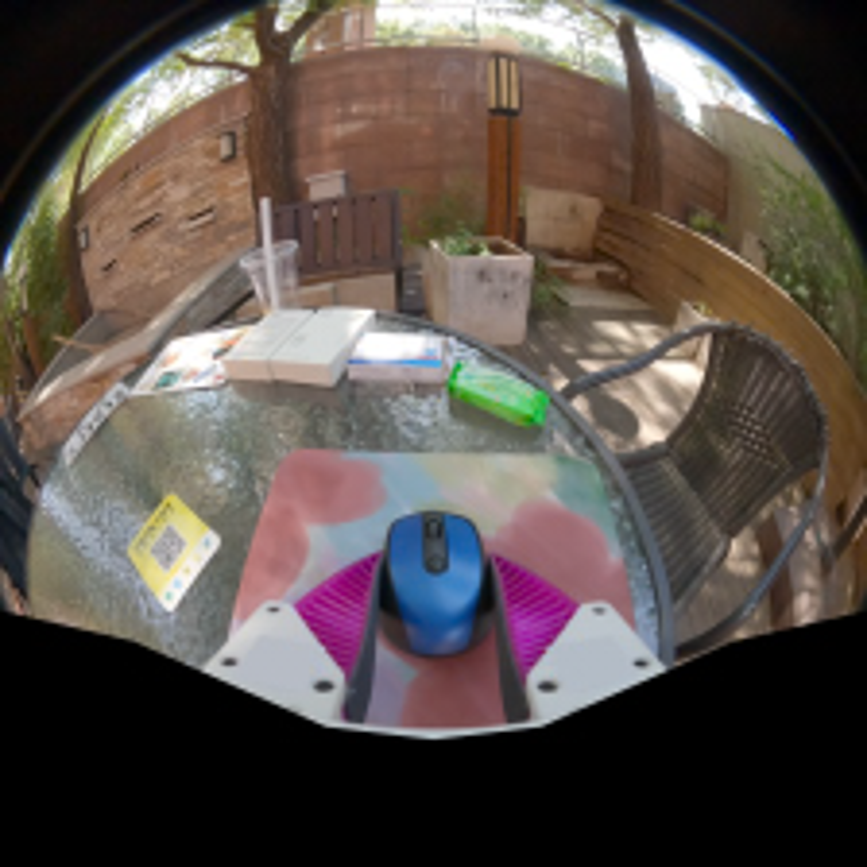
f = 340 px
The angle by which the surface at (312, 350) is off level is 2 degrees.
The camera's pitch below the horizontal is 46 degrees.
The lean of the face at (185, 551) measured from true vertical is 90 degrees.
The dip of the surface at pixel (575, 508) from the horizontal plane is 1 degree.
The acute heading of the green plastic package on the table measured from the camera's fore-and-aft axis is 55 degrees.
